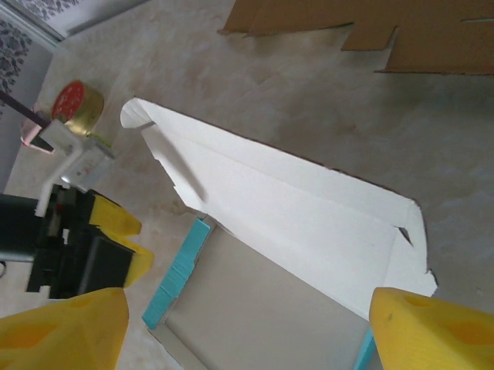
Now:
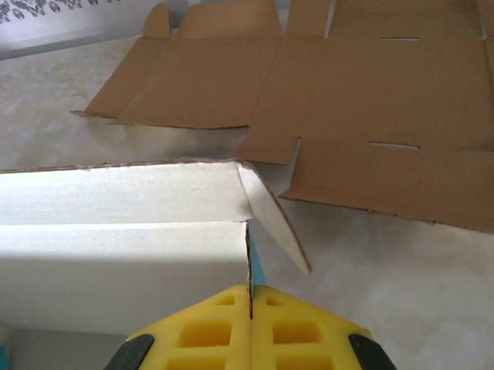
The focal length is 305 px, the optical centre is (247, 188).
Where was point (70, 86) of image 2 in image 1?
[208, 11]
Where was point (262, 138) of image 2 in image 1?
[365, 31]
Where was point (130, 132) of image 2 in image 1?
[259, 41]
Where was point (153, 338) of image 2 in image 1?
on the gripper
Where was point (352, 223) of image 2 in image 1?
[435, 90]
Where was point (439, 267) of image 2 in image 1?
out of view
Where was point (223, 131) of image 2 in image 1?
[332, 30]
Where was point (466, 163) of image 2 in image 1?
out of view
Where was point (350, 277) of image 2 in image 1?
[427, 128]
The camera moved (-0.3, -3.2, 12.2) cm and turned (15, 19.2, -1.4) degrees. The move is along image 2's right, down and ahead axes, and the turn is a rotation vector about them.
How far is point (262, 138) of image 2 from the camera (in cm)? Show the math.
In image 1: (365, 31)
Lens distortion: small
Without the rotation = (365, 31) rotated by (-15, -19.2, 1.4) degrees = (254, 130)
Disparity in x = 254 - 262 = -8 px, too small to triangulate
Estimated depth: about 26.7 cm
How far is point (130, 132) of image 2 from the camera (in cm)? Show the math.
In image 1: (259, 41)
Lens distortion: small
Without the rotation = (259, 41) rotated by (-15, -19.2, 1.4) degrees = (160, 126)
Disparity in x = 160 - 130 = 30 px
Pixels from centre = 160 - 247 = -87 px
Depth = (focal length * move right - pixels from centre * move ahead) / disparity = (305 * (-0.3) - (-87) * 12.2) / 30 = (-91.5 - (-1061.4)) / 30 = 969.9 / 30 = 32.3 cm
